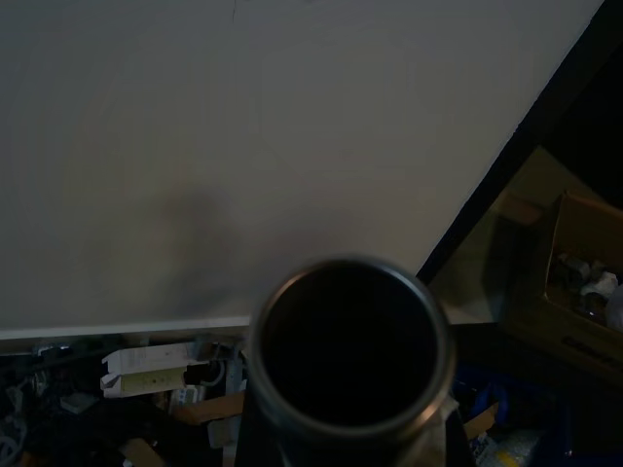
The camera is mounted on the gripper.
From the camera's viewpoint, is the point at (338, 85) closer in than the point at (497, 422)?
a) No
b) Yes
Answer: b)
Which one is closer up, the point at (180, 263) or the point at (494, 86)?
a) the point at (494, 86)
b) the point at (180, 263)
Answer: a)
What's the distance between the point at (211, 426) and the point at (250, 83)?
a) 269.2 centimeters
b) 126.6 centimeters
c) 59.5 centimeters
d) 28.0 centimeters
Answer: c)
